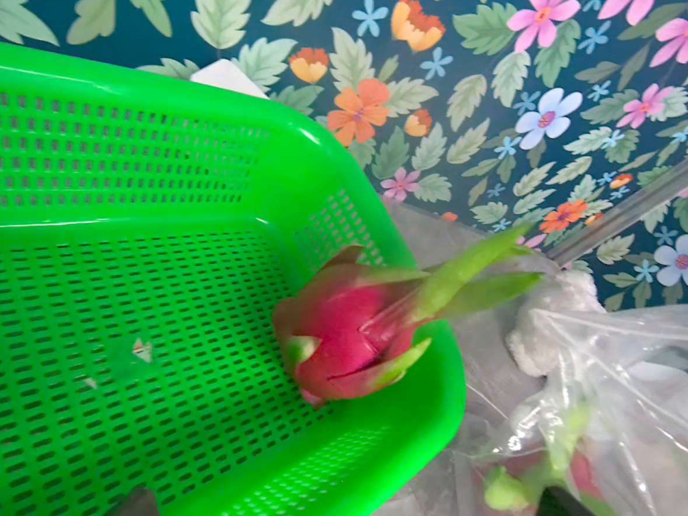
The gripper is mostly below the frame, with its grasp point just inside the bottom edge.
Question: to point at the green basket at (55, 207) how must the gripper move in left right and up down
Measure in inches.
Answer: 7.8 inches left, 0.5 inches up

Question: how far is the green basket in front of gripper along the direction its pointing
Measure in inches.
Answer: 7.6 inches

